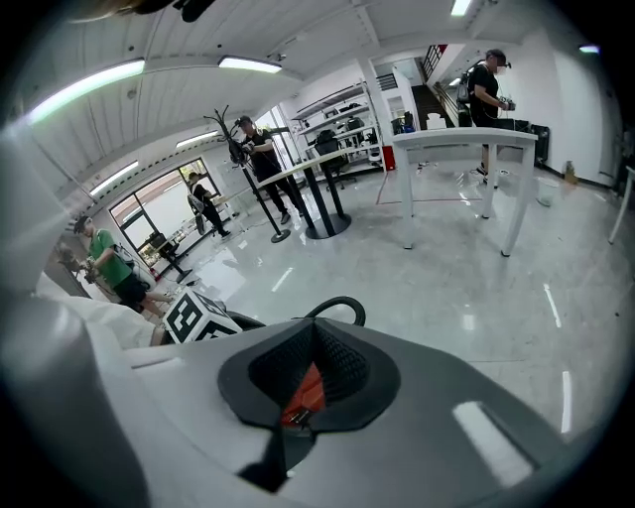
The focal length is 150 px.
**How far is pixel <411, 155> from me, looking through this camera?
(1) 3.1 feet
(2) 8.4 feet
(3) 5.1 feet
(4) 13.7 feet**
(2)

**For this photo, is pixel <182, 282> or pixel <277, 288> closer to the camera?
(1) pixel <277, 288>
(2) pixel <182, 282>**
(1)

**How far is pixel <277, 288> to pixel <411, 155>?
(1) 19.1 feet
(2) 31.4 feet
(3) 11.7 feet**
(3)

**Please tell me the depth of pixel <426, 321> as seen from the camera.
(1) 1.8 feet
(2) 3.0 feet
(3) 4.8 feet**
(1)

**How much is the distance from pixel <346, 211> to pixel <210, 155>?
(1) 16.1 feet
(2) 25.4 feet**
(1)

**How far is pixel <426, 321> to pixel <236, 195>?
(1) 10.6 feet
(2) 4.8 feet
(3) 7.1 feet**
(1)

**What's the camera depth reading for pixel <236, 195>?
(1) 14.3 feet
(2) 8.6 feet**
(2)

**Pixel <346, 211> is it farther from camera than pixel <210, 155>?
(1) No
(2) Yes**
(1)

